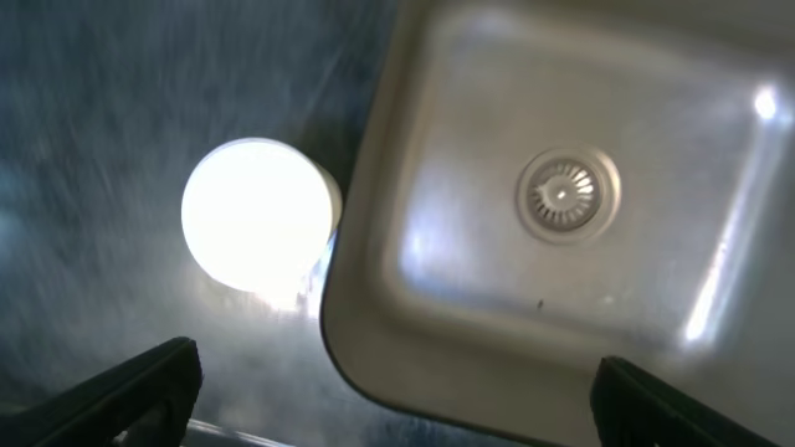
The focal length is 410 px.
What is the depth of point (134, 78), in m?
0.282
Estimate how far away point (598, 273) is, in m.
0.295
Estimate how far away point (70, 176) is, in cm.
29.3
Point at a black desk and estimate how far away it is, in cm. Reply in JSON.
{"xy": [75, 101], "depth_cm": 28.6}
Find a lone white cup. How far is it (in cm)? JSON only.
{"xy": [258, 214], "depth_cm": 20.3}
